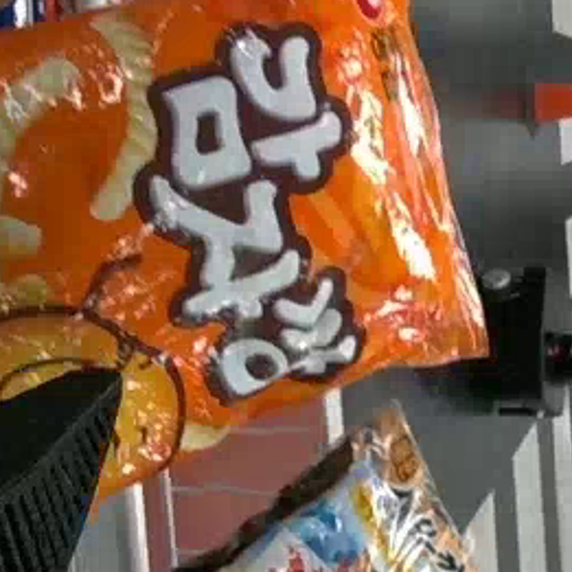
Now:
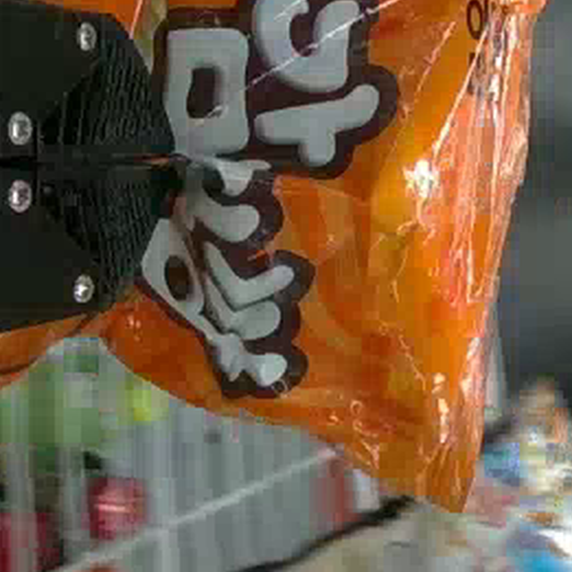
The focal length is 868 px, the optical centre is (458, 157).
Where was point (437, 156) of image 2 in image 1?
moved
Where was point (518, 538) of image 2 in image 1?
out of view
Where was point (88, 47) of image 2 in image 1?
moved
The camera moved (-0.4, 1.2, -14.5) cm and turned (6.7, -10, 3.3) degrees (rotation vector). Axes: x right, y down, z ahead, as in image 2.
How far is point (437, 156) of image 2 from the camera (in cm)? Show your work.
In image 1: it moved, so can't triangulate
Depth: about 16.7 cm
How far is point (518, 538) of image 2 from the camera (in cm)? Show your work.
In image 1: out of view, so can't triangulate
Depth: about 41.8 cm
